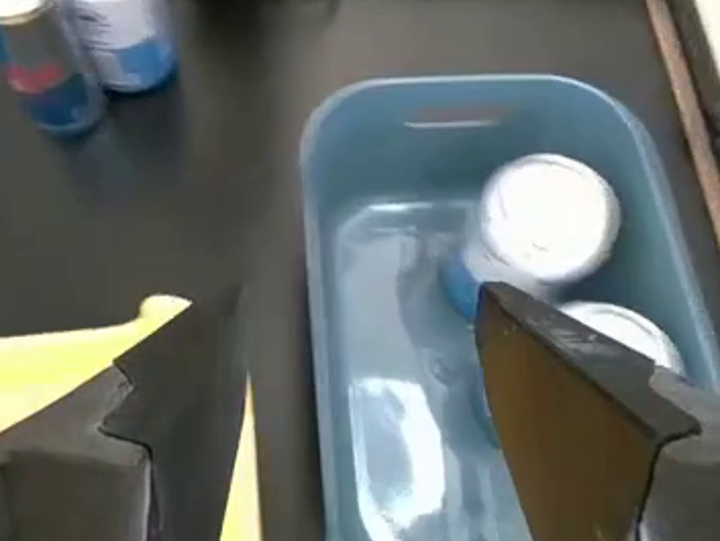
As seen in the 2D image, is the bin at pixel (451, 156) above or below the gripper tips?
above
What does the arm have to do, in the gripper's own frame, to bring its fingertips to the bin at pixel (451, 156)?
0.088 m to the right, 0.070 m down and 0.316 m forward
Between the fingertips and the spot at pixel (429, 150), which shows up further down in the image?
the fingertips
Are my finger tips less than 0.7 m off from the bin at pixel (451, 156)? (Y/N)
Y
